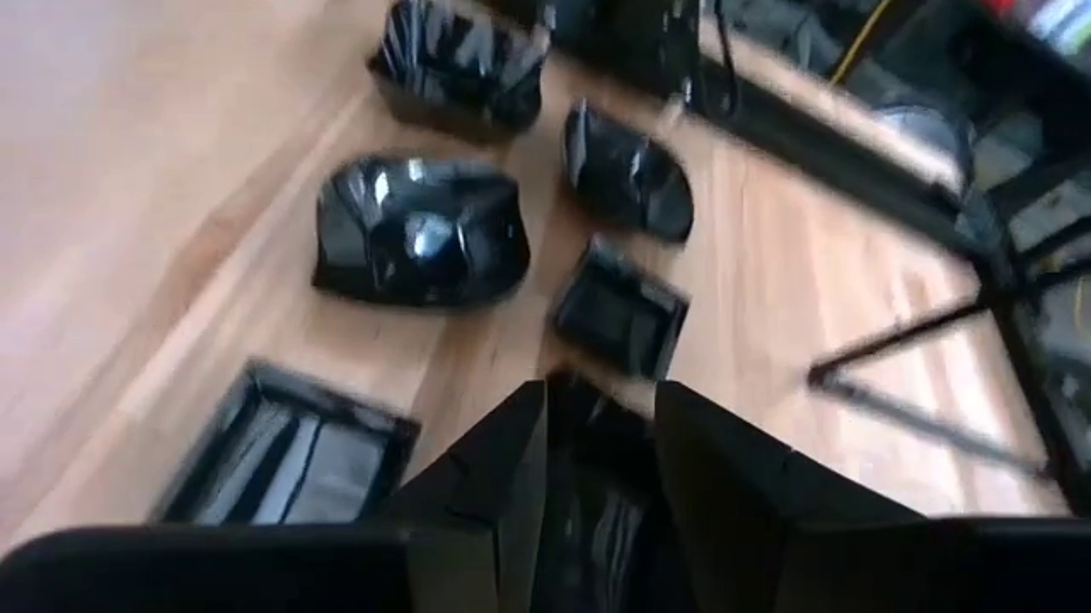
In reality, the small square plate is 58 millimeters wide.
In this image, the depth of the small square plate is roughly 268 millimeters.
A string stretched from the small square plate seen at x=619, y=307 to the mini shaped plates seen at x=418, y=230 would measure 102 millimeters.
Relative to the camera, the mini shaped plates sit at a depth of 227 millimeters.
